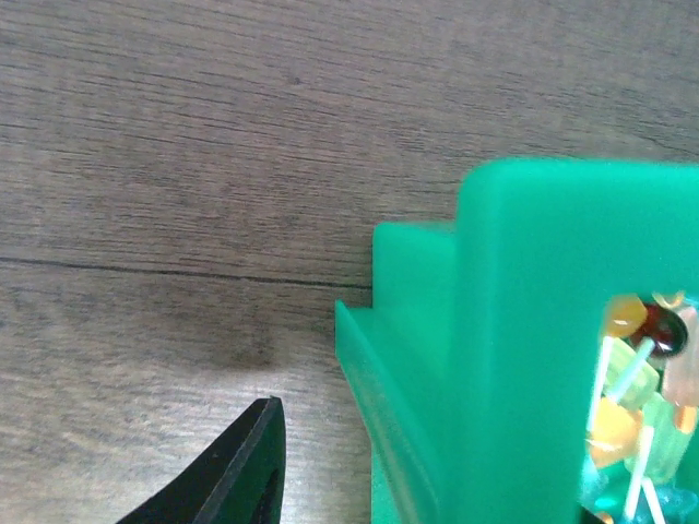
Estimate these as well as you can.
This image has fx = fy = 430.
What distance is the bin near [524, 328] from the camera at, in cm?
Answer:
4.6 centimeters
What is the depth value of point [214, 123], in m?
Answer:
0.098 meters
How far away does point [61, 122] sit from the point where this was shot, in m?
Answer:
0.092 meters
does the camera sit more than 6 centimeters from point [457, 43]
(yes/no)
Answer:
Yes
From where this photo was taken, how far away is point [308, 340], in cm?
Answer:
11.0 centimeters
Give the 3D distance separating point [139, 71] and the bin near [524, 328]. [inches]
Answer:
3.7 inches
